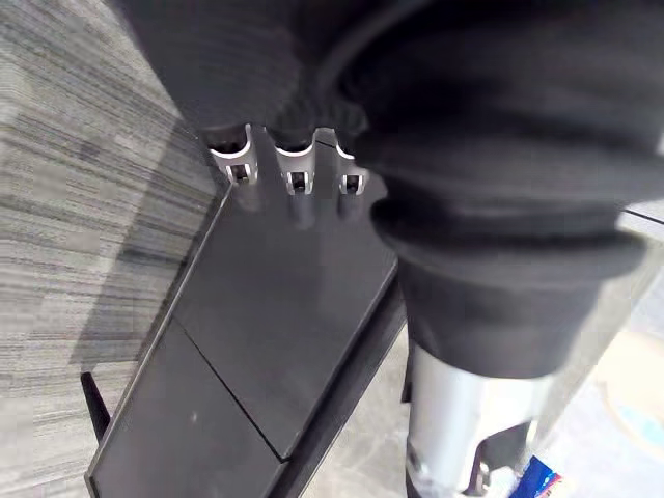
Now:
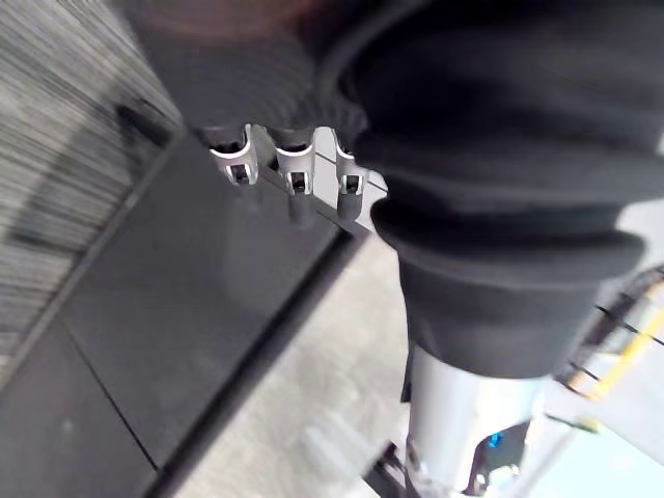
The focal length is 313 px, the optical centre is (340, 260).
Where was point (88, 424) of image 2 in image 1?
[212, 421]
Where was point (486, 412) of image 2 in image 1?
on the gripper
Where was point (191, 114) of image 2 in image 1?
on the gripper
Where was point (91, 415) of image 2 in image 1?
[214, 412]
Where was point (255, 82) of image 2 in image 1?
on the gripper
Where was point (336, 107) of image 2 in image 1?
on the gripper
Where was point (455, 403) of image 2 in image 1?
on the gripper
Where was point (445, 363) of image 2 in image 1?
on the gripper
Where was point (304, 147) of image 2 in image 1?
on the gripper
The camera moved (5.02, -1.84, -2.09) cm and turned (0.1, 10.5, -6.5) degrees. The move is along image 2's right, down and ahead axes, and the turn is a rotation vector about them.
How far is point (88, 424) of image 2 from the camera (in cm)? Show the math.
Same point in image 1: (212, 421)
Lens distortion: small
Corrected for the turn = (212, 421) rotated by (-0.1, -10.5, 6.5) degrees = (118, 418)
Parallax in x = 118 - 88 = 30 px
Pixels from centre = 118 - 340 = -222 px
Depth = (focal length * move right - pixels from centre * move ahead) / parallax = (313 * 5.02 - (-222) * (-2.09)) / 30 = (1571.26 - 463.98) / 30 = 1107.28 / 30 = 36.9 cm
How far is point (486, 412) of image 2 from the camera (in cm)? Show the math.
Same point in image 1: it moves with the camera, so can't triangulate
Depth by eye ~ 7.7 cm
